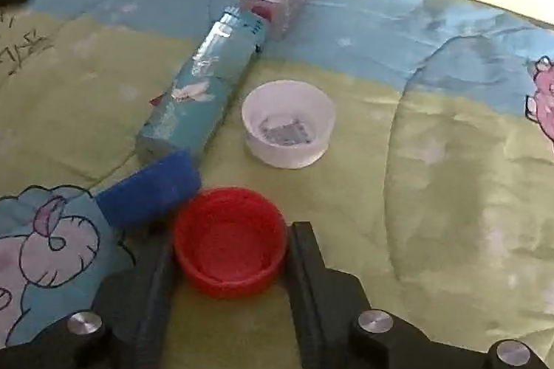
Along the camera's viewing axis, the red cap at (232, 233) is 5 in out.
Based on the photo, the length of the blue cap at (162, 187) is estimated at 1 in.
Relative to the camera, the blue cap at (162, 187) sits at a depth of 5 in.
